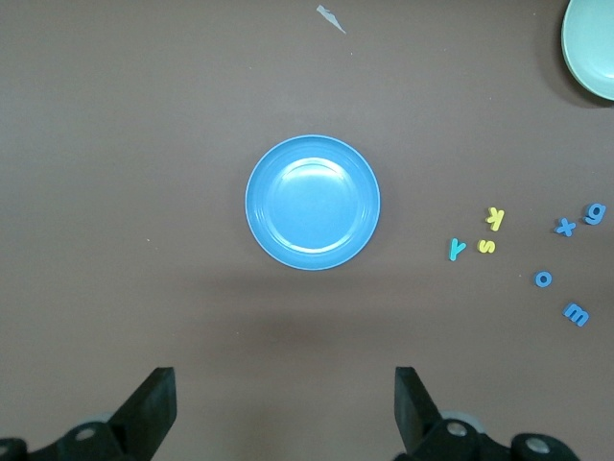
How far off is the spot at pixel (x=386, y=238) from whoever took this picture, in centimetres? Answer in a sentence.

The range from the camera to the spot at pixel (x=386, y=238) is 57.6 centimetres.

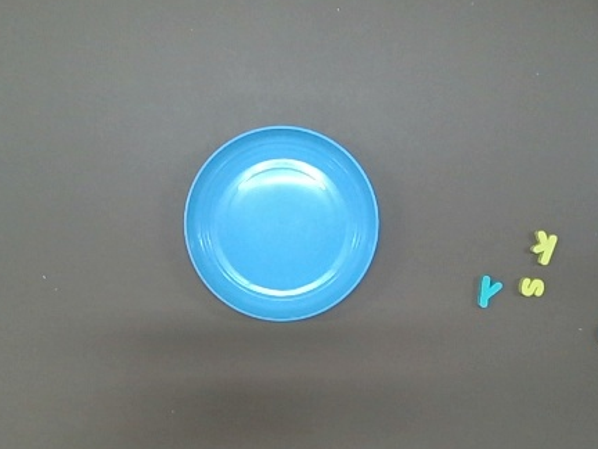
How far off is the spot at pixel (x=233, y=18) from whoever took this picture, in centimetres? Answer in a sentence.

The range from the camera to the spot at pixel (x=233, y=18) is 56.0 centimetres.

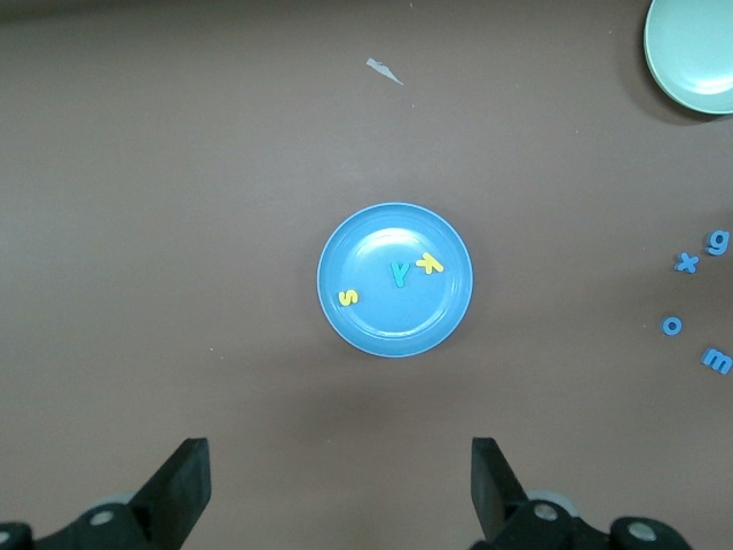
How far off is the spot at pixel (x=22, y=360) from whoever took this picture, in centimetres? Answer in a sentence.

The range from the camera to the spot at pixel (x=22, y=360) is 59.2 centimetres.

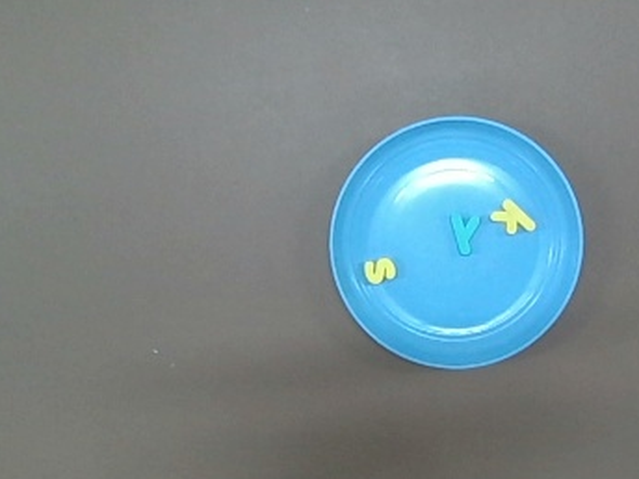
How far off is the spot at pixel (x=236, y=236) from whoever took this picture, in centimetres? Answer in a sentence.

The range from the camera to the spot at pixel (x=236, y=236) is 59.6 centimetres.

